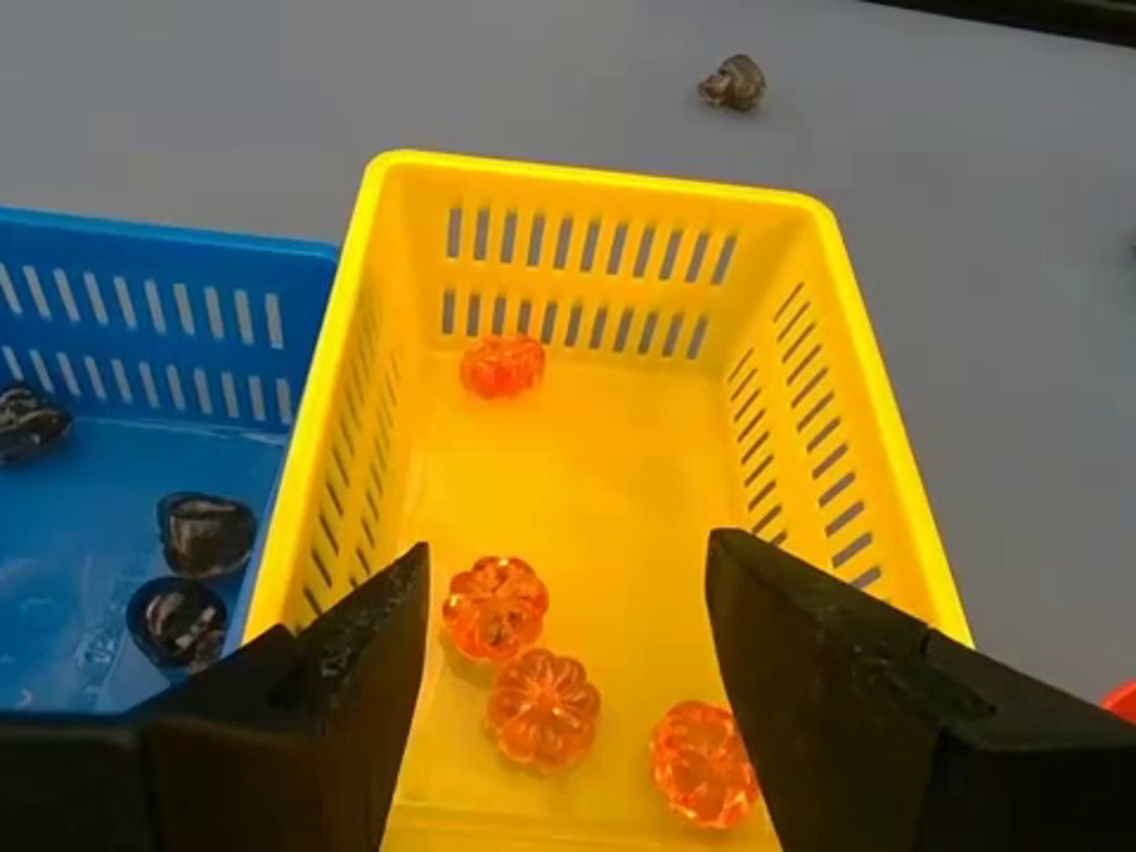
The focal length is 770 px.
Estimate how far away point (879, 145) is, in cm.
30.1
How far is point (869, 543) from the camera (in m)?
0.142
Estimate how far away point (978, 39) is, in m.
0.358
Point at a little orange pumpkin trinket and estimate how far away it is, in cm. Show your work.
Location: (545, 699)
Endpoints: (528, 766), (559, 657)
Apparent size = √((559 − 528)² + (766 − 657)²) = 113 px
Real size ≈ 2.3 cm
Distance = focal length × real size ÷ apparent size = 770 × 2.3 ÷ 113 = 15.7 cm
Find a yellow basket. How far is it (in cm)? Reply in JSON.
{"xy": [706, 422], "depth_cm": 21.2}
